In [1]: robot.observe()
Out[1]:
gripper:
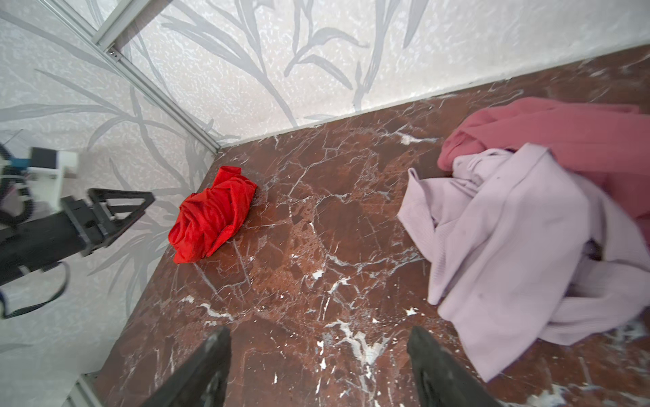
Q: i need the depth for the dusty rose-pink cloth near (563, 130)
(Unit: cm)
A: Looks like 24.3 cm.
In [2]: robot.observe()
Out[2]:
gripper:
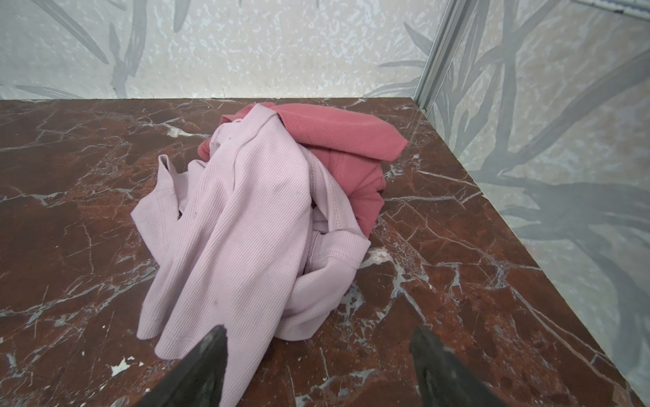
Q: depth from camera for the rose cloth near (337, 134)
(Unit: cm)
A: Maybe 21.0 cm.
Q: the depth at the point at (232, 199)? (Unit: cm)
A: Its depth is about 16.6 cm.
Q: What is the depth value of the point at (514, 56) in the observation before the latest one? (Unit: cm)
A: 40.7 cm, roughly.
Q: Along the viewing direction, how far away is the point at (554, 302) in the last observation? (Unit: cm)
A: 22.9 cm or so.
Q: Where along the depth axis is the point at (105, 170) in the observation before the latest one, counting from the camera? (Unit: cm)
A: The point at (105, 170) in the observation before the latest one sits about 64.6 cm away.
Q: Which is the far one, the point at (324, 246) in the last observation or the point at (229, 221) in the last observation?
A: That would be the point at (324, 246) in the last observation.
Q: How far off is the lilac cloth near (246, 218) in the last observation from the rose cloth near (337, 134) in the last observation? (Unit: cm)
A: Somewhere around 10.7 cm.
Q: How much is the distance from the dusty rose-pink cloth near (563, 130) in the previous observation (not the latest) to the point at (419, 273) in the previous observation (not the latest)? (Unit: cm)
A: They're about 21.7 cm apart.
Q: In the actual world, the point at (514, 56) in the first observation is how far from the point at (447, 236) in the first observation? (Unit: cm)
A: It comes to 36.6 cm.
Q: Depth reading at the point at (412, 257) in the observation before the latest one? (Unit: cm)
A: The point at (412, 257) in the observation before the latest one sits about 33.8 cm away.
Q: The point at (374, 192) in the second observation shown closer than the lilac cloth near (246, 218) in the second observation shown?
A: No.
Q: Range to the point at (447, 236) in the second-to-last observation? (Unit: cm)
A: 28.1 cm or so.
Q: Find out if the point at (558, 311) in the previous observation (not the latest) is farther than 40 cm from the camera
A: No.
